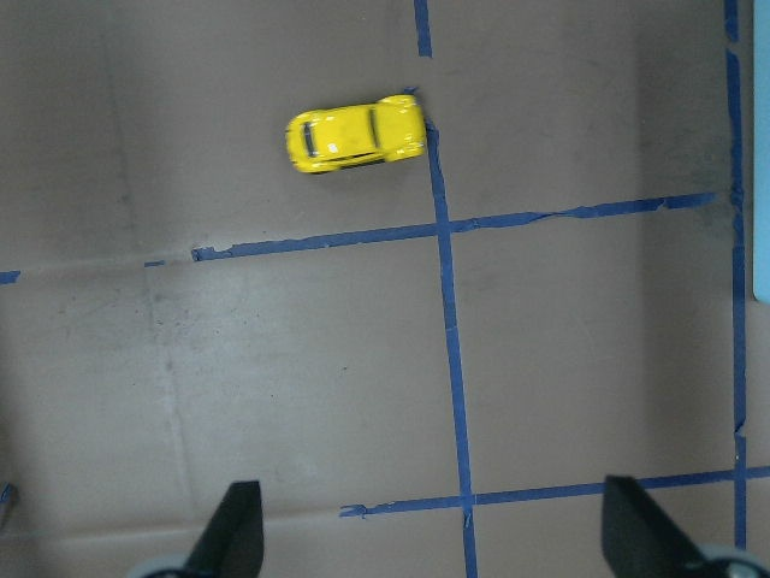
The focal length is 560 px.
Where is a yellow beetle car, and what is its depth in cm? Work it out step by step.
Location: (345, 137)
Opposite edges: (288, 148), (424, 122)
Apparent size = √((424 - 288)² + (148 - 122)²) = 138 px
Actual size ≈ 10.8 cm
Depth = focal length · actual size / apparent size = 560 · 10.8 / 138 = 43.8 cm
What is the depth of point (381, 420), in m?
0.49
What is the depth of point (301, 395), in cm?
48.4
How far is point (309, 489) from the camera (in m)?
0.50
